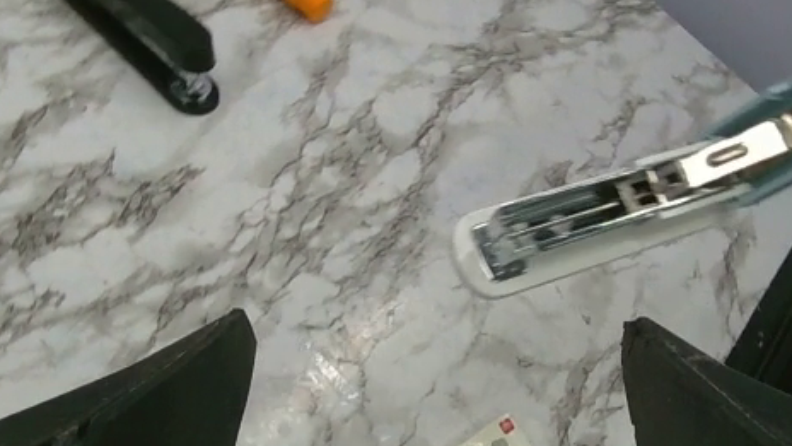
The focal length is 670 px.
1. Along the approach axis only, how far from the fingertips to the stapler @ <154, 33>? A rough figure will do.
31 centimetres
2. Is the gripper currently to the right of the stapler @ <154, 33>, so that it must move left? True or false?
True
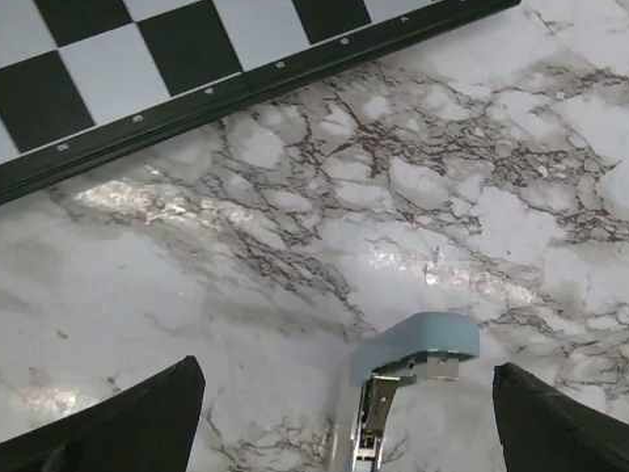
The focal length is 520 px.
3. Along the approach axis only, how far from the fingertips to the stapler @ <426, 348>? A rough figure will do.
3 centimetres
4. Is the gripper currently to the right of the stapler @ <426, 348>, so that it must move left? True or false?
False
